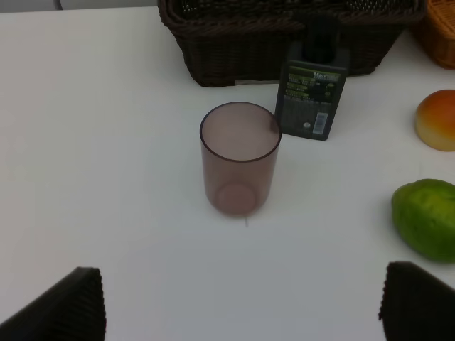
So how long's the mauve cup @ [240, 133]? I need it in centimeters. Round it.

11

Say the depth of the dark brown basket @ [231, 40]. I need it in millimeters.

465

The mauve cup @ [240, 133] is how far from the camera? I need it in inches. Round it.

15

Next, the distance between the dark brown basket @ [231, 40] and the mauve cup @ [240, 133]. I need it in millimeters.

130

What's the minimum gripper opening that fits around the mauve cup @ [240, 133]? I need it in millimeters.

61

